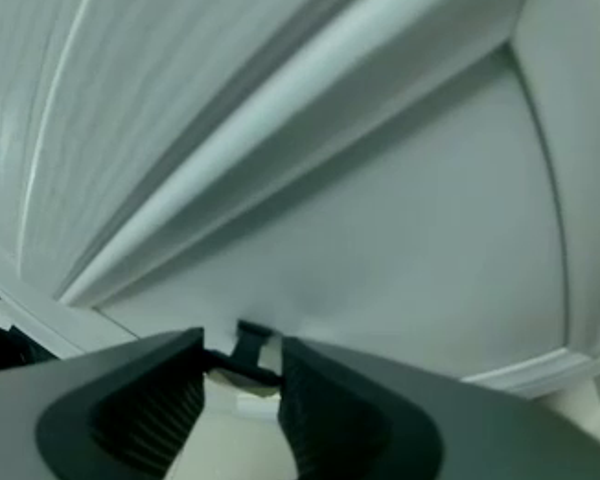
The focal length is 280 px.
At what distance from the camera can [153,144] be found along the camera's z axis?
0.050 m

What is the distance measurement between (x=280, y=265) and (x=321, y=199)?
3.0 cm

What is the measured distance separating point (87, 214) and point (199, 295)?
2.15 inches

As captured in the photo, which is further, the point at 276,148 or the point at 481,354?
the point at 481,354

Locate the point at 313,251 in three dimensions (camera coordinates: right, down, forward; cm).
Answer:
(0.4, 0.3, 7.9)

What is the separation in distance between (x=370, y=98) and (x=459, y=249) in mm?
52

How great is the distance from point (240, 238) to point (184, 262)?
2.9 centimetres

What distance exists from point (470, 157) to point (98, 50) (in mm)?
77

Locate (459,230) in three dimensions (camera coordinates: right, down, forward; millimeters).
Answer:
(40, -1, 68)

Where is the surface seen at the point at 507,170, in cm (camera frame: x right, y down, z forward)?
(4.5, -1.3, 5.4)

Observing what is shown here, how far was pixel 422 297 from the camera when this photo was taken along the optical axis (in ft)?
0.295

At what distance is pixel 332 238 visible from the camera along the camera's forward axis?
0.075 metres

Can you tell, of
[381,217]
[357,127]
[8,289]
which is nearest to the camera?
[357,127]

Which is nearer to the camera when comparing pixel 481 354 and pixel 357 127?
pixel 357 127

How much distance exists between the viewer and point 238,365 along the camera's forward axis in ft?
0.339

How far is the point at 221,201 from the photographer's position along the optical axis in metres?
0.059

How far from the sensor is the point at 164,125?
4.7 centimetres

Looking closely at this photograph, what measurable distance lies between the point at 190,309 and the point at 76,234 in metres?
0.060

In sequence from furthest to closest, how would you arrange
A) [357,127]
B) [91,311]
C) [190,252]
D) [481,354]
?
1. [91,311]
2. [481,354]
3. [190,252]
4. [357,127]

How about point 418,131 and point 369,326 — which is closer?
point 418,131

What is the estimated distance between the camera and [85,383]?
0.052 metres

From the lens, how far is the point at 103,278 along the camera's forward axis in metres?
0.100

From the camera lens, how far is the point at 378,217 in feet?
0.222
